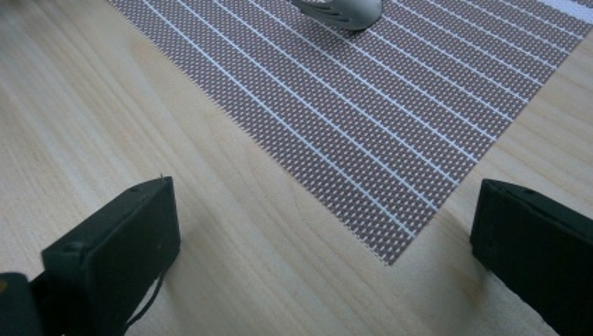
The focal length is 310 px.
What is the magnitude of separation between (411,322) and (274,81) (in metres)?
0.10

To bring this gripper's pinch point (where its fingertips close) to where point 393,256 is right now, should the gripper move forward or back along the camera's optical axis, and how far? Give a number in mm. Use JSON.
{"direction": "back", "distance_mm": 18}

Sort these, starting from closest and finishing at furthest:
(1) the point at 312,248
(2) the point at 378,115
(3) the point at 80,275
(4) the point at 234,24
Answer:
1. (3) the point at 80,275
2. (1) the point at 312,248
3. (2) the point at 378,115
4. (4) the point at 234,24

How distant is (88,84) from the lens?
0.417 ft

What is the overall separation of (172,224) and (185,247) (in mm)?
19

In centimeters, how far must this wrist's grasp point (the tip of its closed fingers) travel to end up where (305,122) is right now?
2.5

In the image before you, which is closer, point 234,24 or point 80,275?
point 80,275

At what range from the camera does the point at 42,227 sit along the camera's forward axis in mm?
100

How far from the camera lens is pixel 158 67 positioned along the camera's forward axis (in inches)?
5.15

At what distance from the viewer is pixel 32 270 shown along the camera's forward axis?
91 millimetres

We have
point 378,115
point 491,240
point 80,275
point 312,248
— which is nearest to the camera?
point 80,275

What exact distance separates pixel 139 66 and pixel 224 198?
0.245ft

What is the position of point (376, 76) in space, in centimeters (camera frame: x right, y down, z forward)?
(3.4, -3.8, 12.7)

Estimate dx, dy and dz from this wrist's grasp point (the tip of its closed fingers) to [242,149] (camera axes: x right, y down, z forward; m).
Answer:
(-0.029, -0.013, 0.000)

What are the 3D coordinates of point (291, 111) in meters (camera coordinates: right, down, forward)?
(-0.002, -0.022, 0.120)

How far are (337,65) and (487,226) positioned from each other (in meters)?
0.09

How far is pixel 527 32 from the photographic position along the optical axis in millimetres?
138

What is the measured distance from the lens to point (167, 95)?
0.407 feet

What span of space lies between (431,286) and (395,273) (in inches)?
0.44

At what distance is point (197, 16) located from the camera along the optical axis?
0.14 metres

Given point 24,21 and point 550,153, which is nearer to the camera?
point 550,153

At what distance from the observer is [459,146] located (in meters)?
0.11

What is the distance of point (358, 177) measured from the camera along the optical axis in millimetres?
107

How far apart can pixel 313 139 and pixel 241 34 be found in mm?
65

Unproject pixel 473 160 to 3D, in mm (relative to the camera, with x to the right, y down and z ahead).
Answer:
(64, -3, 109)

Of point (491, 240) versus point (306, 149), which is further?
point (306, 149)

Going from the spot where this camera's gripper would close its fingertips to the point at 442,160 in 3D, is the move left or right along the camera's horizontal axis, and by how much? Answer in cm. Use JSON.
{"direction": "right", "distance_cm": 4.4}
